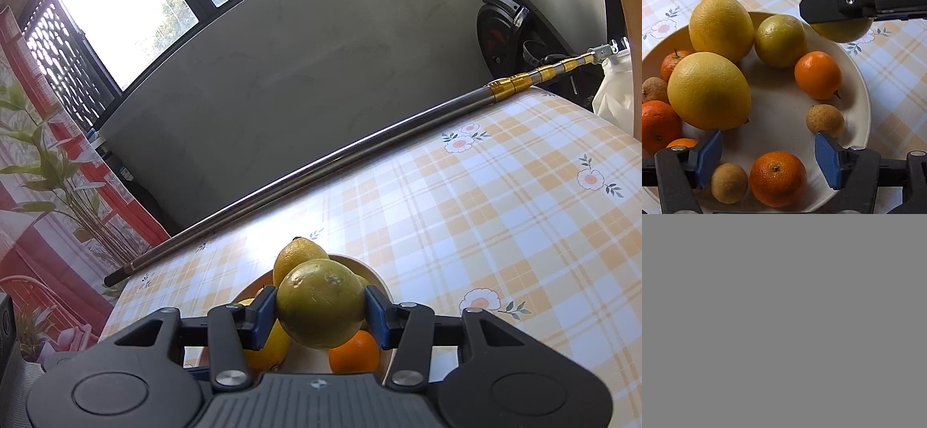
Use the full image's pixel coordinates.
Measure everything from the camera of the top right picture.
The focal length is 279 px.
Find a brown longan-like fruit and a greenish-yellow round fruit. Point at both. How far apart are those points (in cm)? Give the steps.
Brown longan-like fruit: pixel (730, 182), depth ≈ 15.8 cm
Greenish-yellow round fruit: pixel (780, 40), depth ≈ 22.3 cm
Difference in the image plane ≈ 9.7 cm
Depth difference = 22.3 - 15.8 = 6.5 cm
Total distance = √(difference in the image plane² + depth difference²) = √(9.7² + 6.5²) = 11.7 cm
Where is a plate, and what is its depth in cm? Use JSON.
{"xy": [857, 116], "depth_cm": 20.0}
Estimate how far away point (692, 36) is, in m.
0.228
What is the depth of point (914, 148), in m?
0.201
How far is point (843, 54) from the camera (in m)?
0.231
